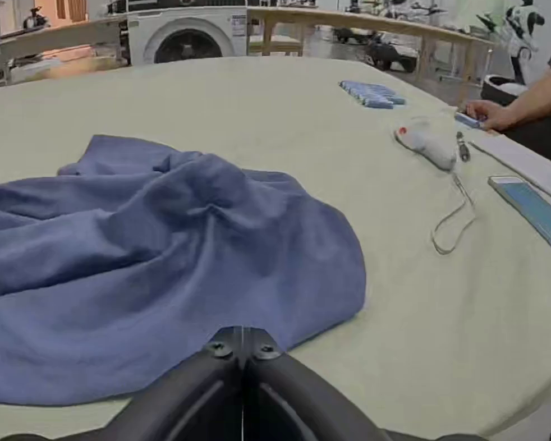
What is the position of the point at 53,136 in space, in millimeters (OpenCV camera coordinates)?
(-378, -138, 442)

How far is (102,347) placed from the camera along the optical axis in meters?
0.177

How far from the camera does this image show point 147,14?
1194 millimetres

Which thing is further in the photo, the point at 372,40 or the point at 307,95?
the point at 372,40

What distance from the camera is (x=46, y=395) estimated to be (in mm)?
146

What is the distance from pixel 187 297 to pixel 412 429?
0.173 meters

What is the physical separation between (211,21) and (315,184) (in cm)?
133.9

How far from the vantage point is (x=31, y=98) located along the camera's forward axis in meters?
0.645

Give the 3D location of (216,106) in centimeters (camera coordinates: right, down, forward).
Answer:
(-10.9, -21.5, 57.2)

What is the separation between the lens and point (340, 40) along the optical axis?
583.0 centimetres

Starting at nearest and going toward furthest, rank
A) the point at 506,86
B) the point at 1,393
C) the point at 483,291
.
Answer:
the point at 1,393, the point at 483,291, the point at 506,86

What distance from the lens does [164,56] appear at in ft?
4.472

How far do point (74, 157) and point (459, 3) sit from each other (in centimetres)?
575.9

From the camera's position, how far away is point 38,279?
0.650ft

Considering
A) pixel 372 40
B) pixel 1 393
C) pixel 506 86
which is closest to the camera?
pixel 1 393

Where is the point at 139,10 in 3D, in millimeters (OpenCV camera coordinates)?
(-618, -973, 1171)

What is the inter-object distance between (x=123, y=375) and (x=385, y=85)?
0.915 meters

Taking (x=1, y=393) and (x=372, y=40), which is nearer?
(x=1, y=393)

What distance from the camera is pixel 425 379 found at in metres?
0.187

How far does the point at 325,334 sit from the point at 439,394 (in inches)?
3.60

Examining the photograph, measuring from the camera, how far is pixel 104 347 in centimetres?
17.7

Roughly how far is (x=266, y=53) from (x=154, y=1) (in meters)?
0.648
